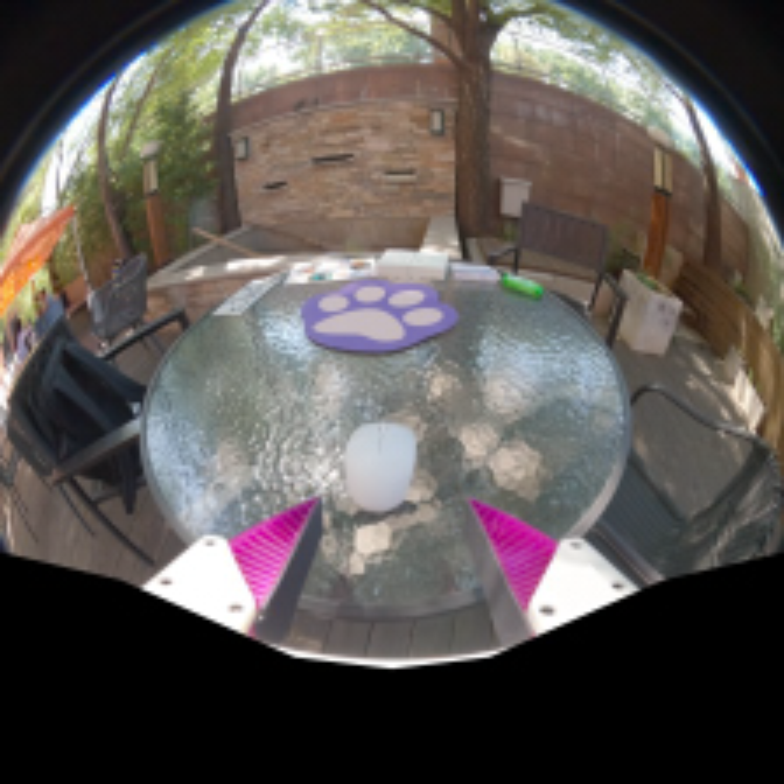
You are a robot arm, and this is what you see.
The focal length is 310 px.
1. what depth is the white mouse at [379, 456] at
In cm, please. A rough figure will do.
25 centimetres
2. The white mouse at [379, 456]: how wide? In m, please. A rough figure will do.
0.05 metres
